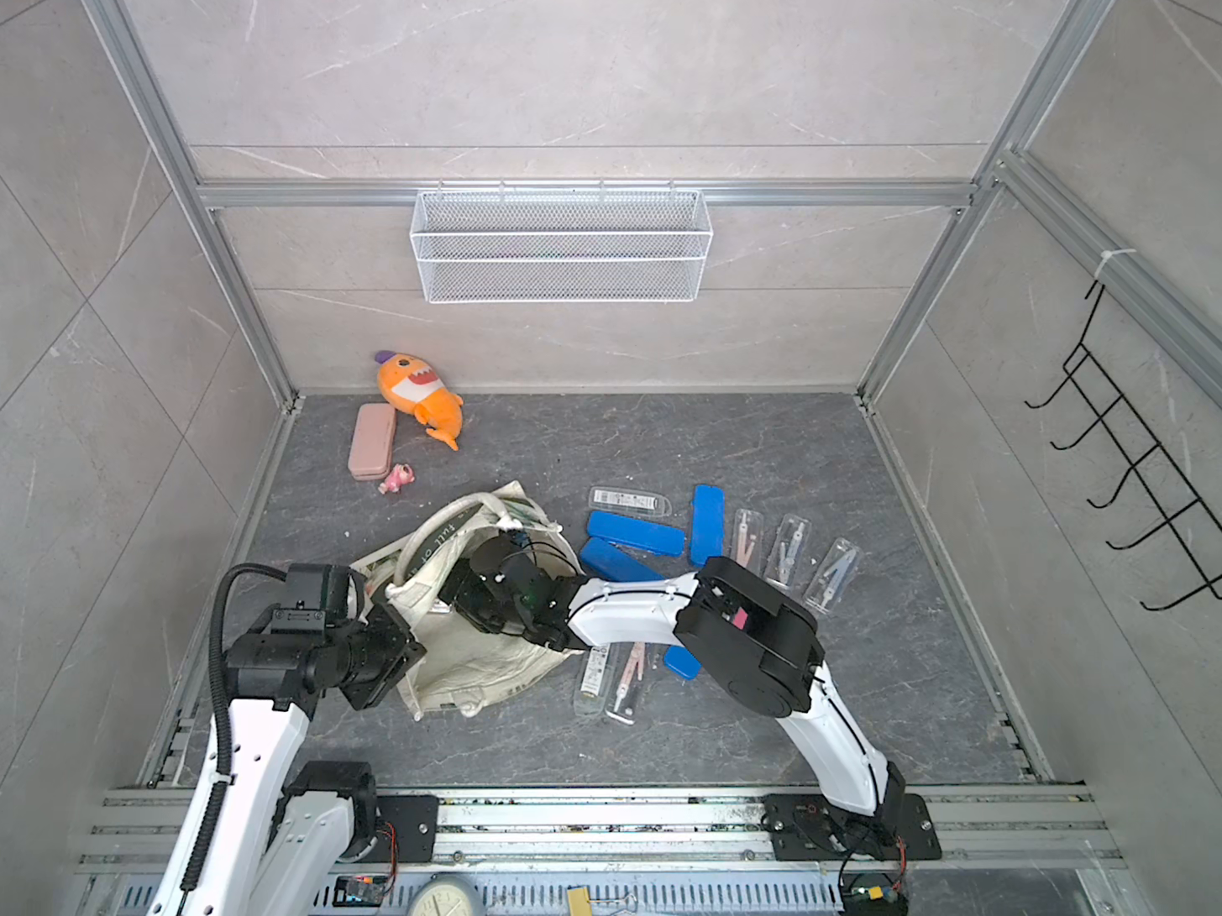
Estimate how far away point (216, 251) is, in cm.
98.5
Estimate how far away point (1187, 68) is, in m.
0.65
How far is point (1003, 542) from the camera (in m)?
0.94
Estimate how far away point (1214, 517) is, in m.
0.61
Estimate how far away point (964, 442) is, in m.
1.02
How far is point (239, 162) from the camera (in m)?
0.91
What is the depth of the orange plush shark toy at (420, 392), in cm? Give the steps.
Physical size: about 21.2 cm
Endpoints: (375, 361), (464, 423)
Apparent size = sqrt((464 - 375)^2 + (423 - 361)^2) = 108 px
Focal length: about 610 px
Depth = focal length * physical size / apparent size = 610 * 21.2 / 108 = 119.7 cm
